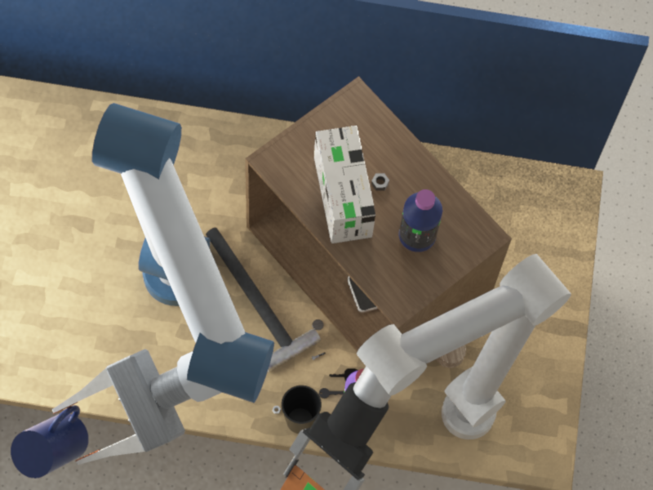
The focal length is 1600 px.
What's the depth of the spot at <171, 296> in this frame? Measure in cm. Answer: 287 cm
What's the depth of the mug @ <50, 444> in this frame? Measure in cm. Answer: 238 cm
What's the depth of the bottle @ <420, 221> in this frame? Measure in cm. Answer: 255 cm
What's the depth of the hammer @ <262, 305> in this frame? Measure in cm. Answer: 288 cm
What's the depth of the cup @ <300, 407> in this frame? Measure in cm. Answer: 283 cm
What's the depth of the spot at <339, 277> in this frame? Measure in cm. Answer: 293 cm
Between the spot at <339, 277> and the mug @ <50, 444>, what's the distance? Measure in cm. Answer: 74 cm
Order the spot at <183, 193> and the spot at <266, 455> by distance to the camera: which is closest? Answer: The spot at <183, 193>
